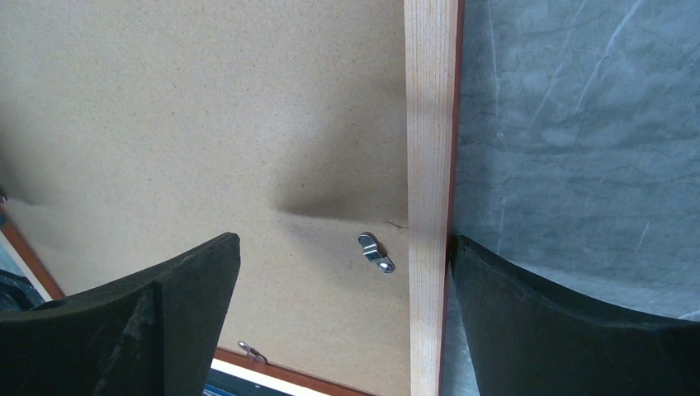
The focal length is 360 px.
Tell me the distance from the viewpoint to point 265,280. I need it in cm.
about 20.2 cm
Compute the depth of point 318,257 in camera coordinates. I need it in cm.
about 17.8 cm
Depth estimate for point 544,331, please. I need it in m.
about 0.074 m
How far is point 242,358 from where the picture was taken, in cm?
about 25.7 cm
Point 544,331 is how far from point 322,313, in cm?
about 14.2 cm
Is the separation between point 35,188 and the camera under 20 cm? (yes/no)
no
